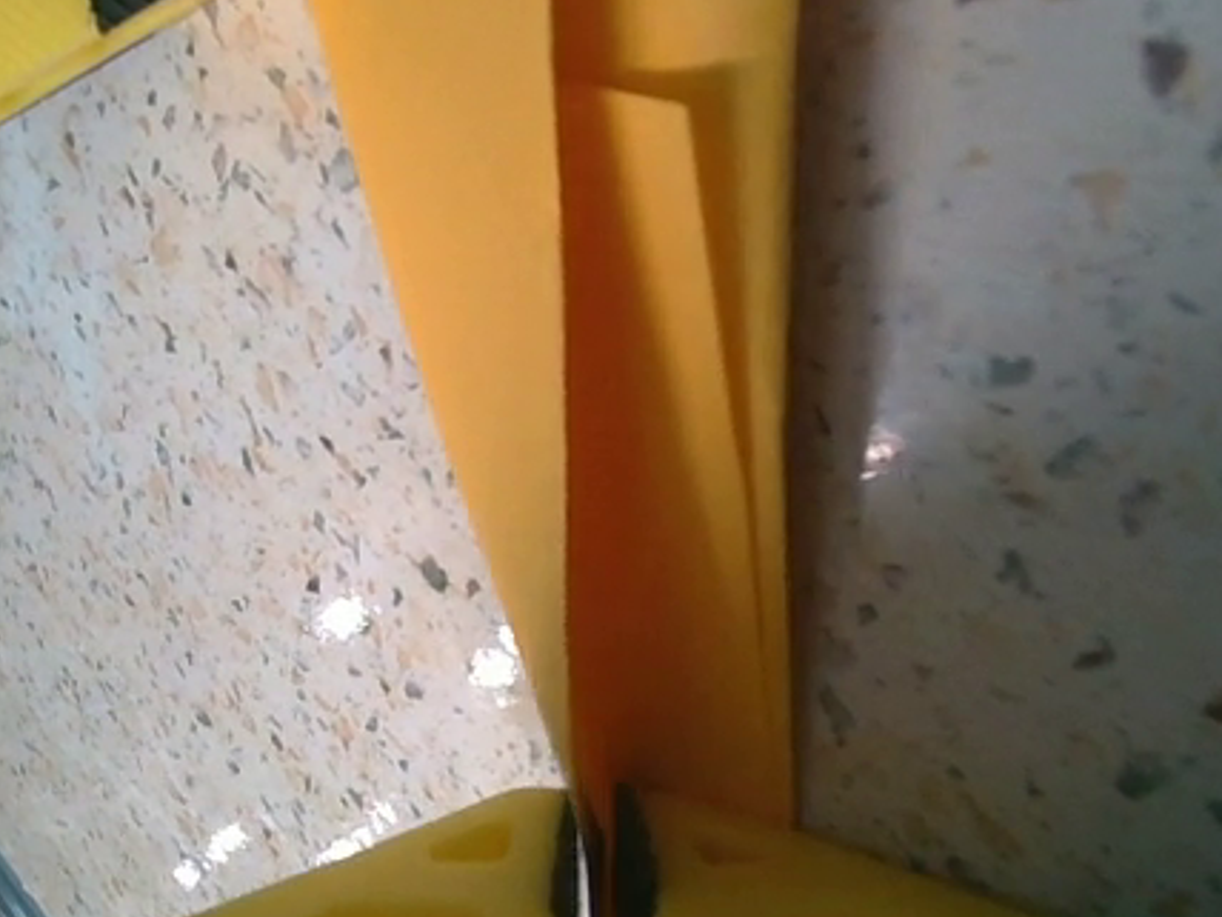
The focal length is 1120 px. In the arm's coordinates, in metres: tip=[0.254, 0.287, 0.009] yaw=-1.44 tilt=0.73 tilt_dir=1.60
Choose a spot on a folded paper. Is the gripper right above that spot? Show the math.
Folded paper: pixel (655, 247)
Spot straight below the gripper: (603, 843)
Offset right in the picture ≈ 0.006 m
Offset up in the picture ≈ 0.052 m
Picture right, in the arm's axes = (cos(yaw), sin(yaw)) = (cos(-1.44), sin(-1.44)) = (0.130, -0.991)
Picture up, in the arm's axes = (-sin(yaw), cos(yaw)) = (0.991, 0.130)
Move = offset right × picture right + offset up × picture up = 0.006 × (0.130, -0.991) + 0.052 × (0.991, 0.130) = (0.052, 0.001) m
Goal = tip + move = (0.254, 0.287) + (0.052, 0.001) = (0.306, 0.288) m
Length of the move = √(0.052² + 0.001²) = 0.052 m
Lined up (within 0.02 m)? 0.052 ≥ 0.02, so no
